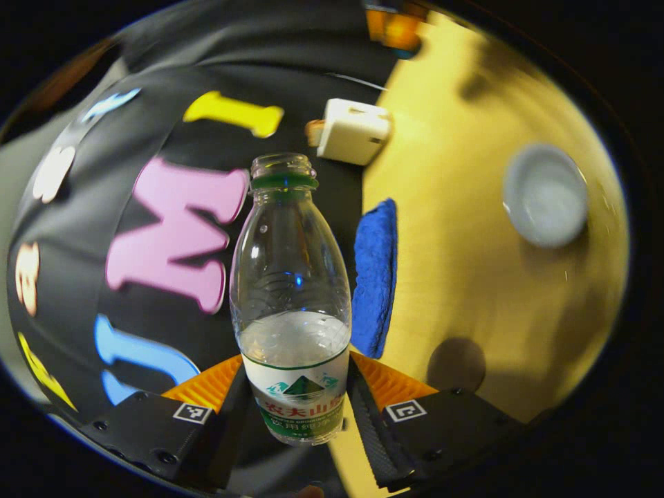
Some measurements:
[request] What's the camera depth reading for the spot at pixel x=354, y=94, in inches? Roughly is fine.
[reply] 26 in
[request] What's the range from the camera to the towel at pixel x=375, y=277, in inches? Roughly is fine.
[reply] 17 in
[request] Could you work out the distance between the spot at pixel x=256, y=242 and the towel at pixel x=375, y=277, in inches? Roughly is fine.
[reply] 14 in
[request] I need to know which of the spot at pixel x=256, y=242 and the spot at pixel x=139, y=115 is farther from the camera.
[reply] the spot at pixel x=139, y=115
[request] Checking: how far is the spot at pixel x=463, y=162 from my camera right now, in inches? Roughly is fine.
[reply] 9 in
[request] Camera-to-spot at pixel x=160, y=245 range, in inches? Roughly is fine.
[reply] 14 in
